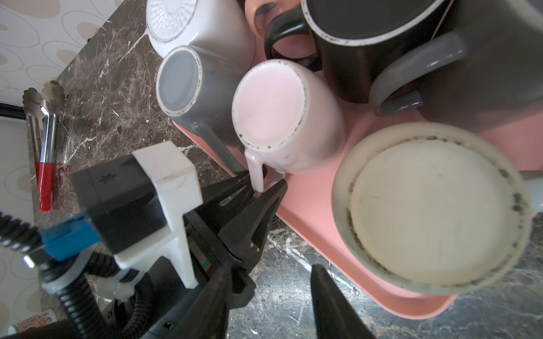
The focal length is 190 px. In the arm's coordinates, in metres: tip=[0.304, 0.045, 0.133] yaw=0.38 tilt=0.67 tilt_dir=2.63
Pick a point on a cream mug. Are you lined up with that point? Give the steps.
Cream mug: at (435, 211)
Where the gripper would land, going straight down: (319, 222)
Offset right in the picture ≈ 0.073 m
Offset up in the picture ≈ 0.031 m
Picture right, in the arm's axes = (cos(yaw), sin(yaw)) = (cos(0.38), sin(0.38)) = (0.929, 0.371)
Picture up, in the arm's axes = (-sin(yaw), cos(yaw)) = (-0.371, 0.929)
Move = offset right × picture right + offset up × picture up = 0.073 × (0.929, 0.371) + 0.031 × (-0.371, 0.929) = (0.056, 0.056) m
Goal = tip + move = (0.304, 0.045) + (0.056, 0.056) = (0.360, 0.101) m
Distance to move = √(0.056² + 0.056²) = 0.079 m
Lined up (within 0.02 m)? 0.079 ≥ 0.02, so no
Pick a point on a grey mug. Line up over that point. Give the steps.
Grey mug: at (188, 87)
Where the gripper would land, going straight down: (319, 222)
Offset right in the picture ≈ -0.070 m
Offset up in the picture ≈ 0.108 m
Picture right, in the arm's axes = (cos(yaw), sin(yaw)) = (cos(0.38), sin(0.38)) = (0.929, 0.371)
Picture up, in the arm's axes = (-sin(yaw), cos(yaw)) = (-0.371, 0.929)
Move = offset right × picture right + offset up × picture up = -0.070 × (0.929, 0.371) + 0.108 × (-0.371, 0.929) = (-0.105, 0.074) m
Goal = tip + move = (0.304, 0.045) + (-0.105, 0.074) = (0.199, 0.119) m
Distance to move = √((-0.105)² + 0.074²) = 0.128 m
Lined up before the move (within 0.02 m)? 0.128 ≥ 0.02, so no
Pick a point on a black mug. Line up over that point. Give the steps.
Black mug: at (367, 29)
Where the gripper would land, going straight down: (319, 222)
Offset right in the picture ≈ 0.047 m
Offset up in the picture ≈ 0.119 m
Picture right, in the arm's axes = (cos(yaw), sin(yaw)) = (cos(0.38), sin(0.38)) = (0.929, 0.371)
Picture up, in the arm's axes = (-sin(yaw), cos(yaw)) = (-0.371, 0.929)
Move = offset right × picture right + offset up × picture up = 0.047 × (0.929, 0.371) + 0.119 × (-0.371, 0.929) = (0.000, 0.128) m
Goal = tip + move = (0.304, 0.045) + (0.000, 0.128) = (0.304, 0.173) m
Distance to move = √(0.000² + 0.128²) = 0.128 m
Lined up before the move (within 0.02 m)? 0.128 ≥ 0.02, so no
